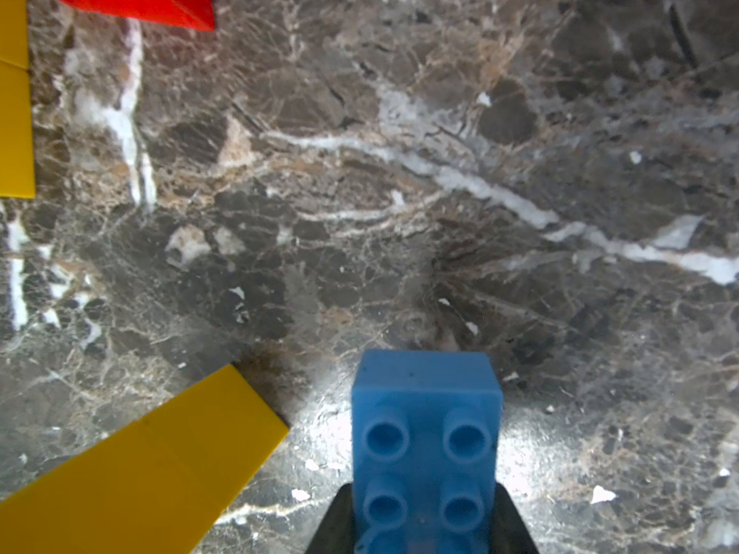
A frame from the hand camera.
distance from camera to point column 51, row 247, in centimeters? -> 14.5
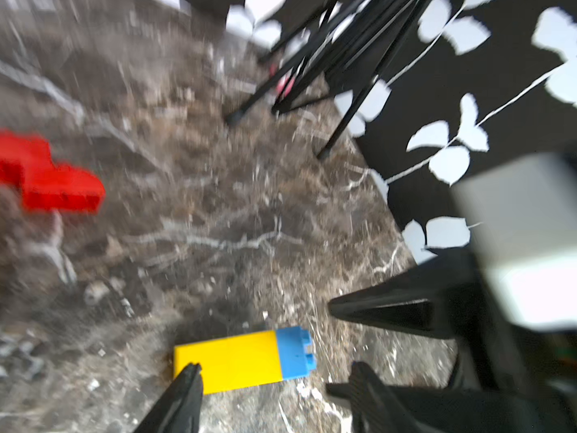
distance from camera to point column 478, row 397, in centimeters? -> 10.6
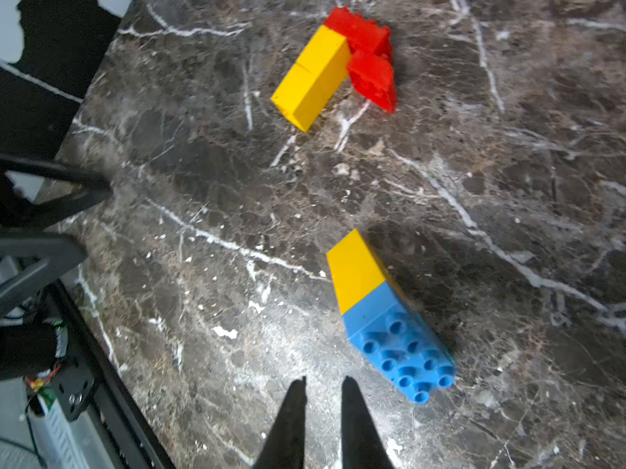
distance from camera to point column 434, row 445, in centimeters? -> 18.6
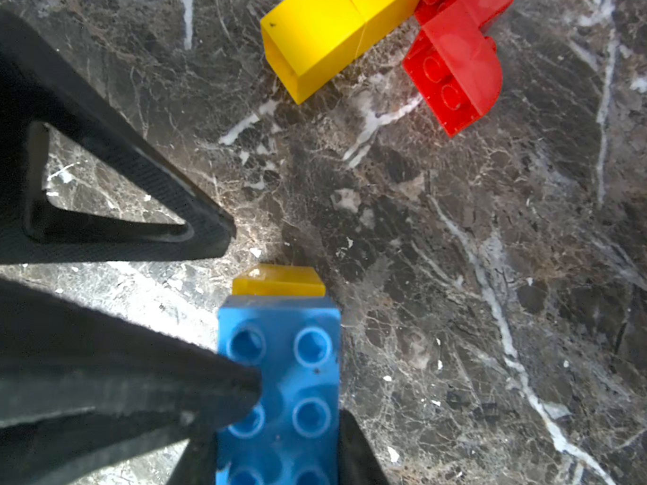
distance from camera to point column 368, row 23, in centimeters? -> 15.6
